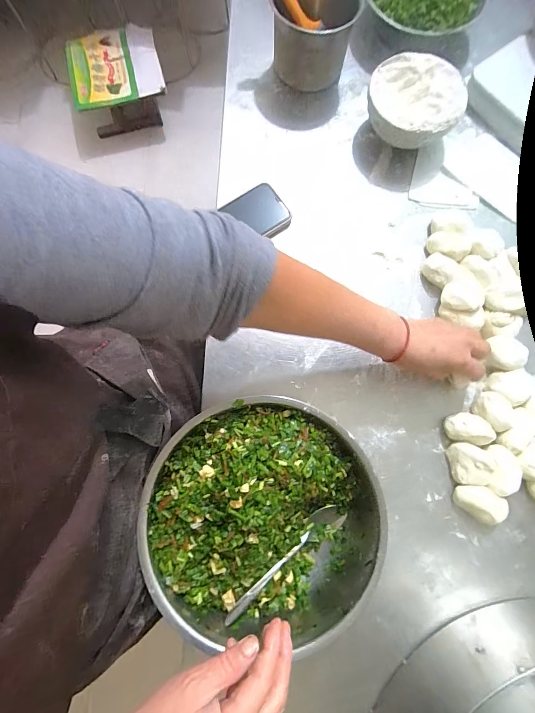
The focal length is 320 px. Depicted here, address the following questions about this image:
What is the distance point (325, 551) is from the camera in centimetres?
39.5

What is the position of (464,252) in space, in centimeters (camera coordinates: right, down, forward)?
(28.2, -14.9, 46.2)

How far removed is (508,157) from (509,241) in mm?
153

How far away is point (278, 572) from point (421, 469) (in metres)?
0.224

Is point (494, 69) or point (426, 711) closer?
point (426, 711)

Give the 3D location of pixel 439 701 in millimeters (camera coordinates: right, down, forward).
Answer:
(183, 369, 343)

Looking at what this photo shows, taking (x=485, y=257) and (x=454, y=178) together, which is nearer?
(x=485, y=257)

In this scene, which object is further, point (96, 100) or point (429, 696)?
point (96, 100)

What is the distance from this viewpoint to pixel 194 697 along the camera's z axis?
0.786 feet

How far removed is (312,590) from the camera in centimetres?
37.4

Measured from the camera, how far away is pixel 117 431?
285 millimetres

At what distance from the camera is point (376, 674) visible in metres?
0.386

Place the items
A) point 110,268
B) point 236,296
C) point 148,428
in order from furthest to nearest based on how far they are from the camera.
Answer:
1. point 148,428
2. point 236,296
3. point 110,268

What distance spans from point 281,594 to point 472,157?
69.1 centimetres

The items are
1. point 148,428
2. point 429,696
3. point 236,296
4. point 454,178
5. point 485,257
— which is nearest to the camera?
point 236,296

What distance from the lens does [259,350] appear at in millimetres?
450

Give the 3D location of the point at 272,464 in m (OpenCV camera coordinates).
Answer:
(0.006, 0.111, 0.328)

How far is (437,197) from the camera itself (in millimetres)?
497

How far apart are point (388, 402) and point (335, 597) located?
0.781 ft

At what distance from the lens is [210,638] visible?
1.058 feet

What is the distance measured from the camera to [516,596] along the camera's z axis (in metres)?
0.400

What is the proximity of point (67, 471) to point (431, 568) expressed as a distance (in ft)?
1.430

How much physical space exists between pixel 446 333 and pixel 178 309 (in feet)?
1.010
